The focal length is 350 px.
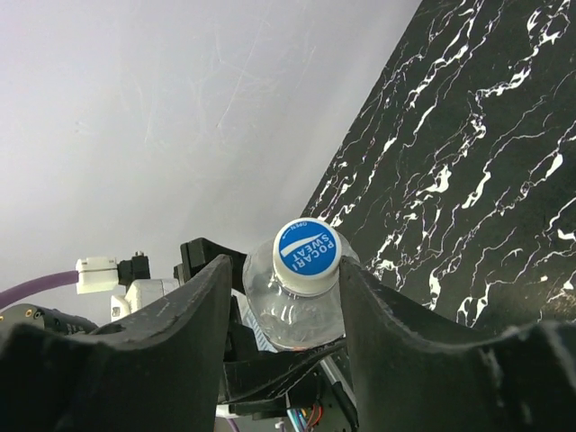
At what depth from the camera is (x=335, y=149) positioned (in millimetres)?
683

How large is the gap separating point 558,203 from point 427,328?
0.384 meters

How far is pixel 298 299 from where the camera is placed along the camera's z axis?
0.604ft

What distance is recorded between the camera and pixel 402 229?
511 mm

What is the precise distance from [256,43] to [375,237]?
1.191 feet

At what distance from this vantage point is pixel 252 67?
1.904 feet

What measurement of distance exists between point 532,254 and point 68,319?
42.6 cm

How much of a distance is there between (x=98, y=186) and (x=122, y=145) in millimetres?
85

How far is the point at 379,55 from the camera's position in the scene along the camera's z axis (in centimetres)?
63.2

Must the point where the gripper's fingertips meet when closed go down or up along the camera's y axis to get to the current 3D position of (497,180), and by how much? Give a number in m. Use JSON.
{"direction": "up", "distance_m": 0.066}

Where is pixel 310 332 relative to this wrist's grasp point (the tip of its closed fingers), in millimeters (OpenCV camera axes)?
(12, 42, 43)

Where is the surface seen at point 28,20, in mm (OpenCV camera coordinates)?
(-337, -256, 447)

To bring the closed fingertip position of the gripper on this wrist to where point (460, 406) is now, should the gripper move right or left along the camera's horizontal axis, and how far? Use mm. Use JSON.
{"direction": "right", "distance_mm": 26}

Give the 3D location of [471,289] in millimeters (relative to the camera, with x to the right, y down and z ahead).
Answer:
(212, 82, 413)

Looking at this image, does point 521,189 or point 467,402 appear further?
point 521,189

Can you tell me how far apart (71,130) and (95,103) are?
2.21 inches

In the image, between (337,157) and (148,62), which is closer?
(148,62)

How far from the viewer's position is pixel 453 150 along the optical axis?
18.71 inches

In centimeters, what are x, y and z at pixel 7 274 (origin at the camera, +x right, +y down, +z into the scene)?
(-49.1, 9.4, 60.2)

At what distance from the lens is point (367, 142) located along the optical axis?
0.613 metres

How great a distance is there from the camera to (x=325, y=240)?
6.52 inches

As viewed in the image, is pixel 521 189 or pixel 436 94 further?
pixel 436 94

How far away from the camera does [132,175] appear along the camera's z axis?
0.598m

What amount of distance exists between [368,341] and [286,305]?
0.100 meters

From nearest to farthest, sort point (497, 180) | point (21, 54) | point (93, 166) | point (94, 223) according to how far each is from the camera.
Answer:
point (497, 180), point (21, 54), point (93, 166), point (94, 223)

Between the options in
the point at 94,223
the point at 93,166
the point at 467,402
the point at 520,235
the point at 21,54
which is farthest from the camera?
the point at 94,223

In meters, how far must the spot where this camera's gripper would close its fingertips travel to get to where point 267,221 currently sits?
0.604
